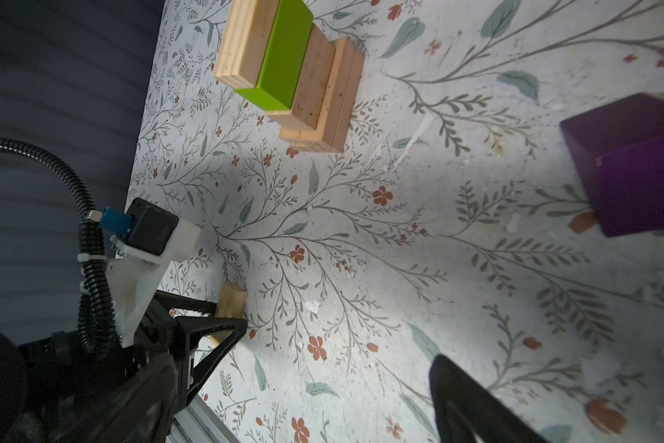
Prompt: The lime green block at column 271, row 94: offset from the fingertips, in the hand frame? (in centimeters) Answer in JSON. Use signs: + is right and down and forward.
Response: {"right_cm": -1.8, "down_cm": -8.3, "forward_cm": 11.6}

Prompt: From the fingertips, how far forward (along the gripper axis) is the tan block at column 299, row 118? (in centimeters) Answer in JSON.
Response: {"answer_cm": 13.3}

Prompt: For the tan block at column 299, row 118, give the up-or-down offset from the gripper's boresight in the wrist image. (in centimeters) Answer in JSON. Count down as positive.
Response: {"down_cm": -6.8}

